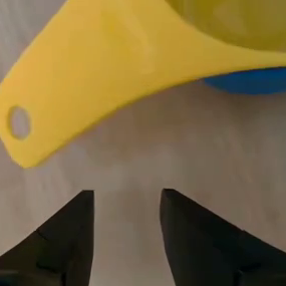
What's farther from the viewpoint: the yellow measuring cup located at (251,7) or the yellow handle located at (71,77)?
the yellow measuring cup
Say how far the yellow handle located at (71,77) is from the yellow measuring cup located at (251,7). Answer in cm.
7.7 cm
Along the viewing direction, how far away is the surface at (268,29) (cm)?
12.7 cm
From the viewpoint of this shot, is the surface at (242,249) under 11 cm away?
yep
